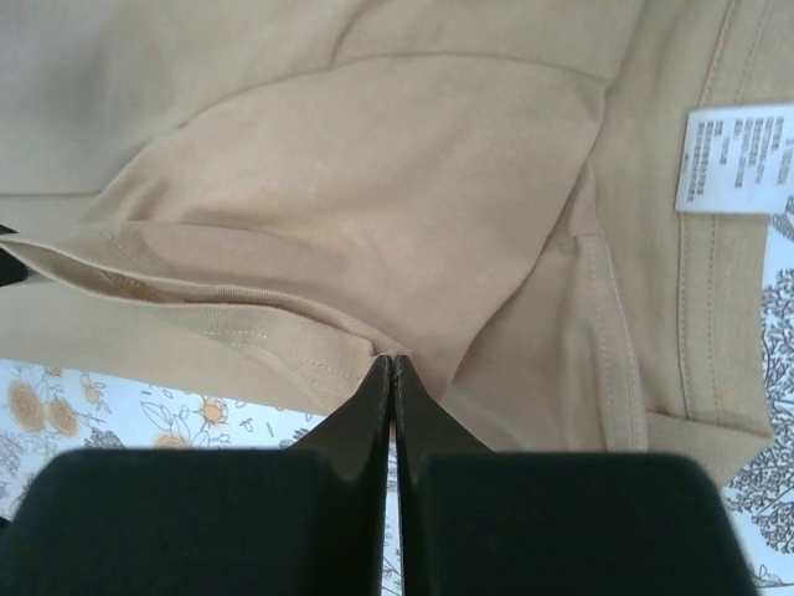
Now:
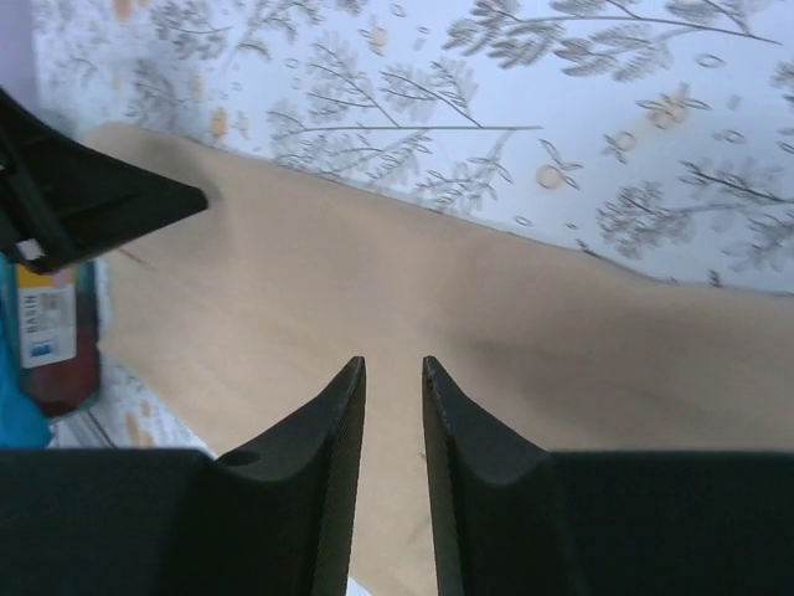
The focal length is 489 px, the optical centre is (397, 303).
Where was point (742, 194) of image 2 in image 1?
out of view
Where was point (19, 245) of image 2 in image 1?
out of view
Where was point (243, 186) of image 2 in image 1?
out of view
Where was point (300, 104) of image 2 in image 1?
out of view
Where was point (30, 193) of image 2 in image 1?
out of view
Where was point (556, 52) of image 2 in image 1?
out of view
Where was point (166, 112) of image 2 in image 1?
out of view
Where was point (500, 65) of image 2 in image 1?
out of view
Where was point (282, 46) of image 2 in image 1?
out of view
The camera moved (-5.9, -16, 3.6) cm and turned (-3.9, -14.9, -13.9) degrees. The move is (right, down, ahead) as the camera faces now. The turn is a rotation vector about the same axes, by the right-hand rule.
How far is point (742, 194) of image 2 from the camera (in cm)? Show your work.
Same point in image 1: out of view, so can't triangulate
Depth by eye ≈ 14.2 cm
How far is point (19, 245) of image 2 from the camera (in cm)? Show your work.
Same point in image 1: out of view, so can't triangulate
Depth by eye ≈ 23.4 cm
